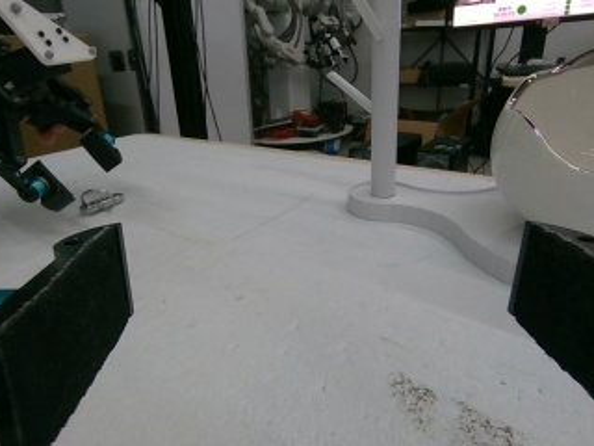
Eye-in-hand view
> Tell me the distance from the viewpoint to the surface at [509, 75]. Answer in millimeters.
1295 mm
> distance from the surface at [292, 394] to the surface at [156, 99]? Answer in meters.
1.683 m
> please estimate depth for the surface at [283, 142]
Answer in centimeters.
286.5 cm
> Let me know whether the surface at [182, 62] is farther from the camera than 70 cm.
yes
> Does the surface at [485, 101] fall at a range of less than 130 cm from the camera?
no
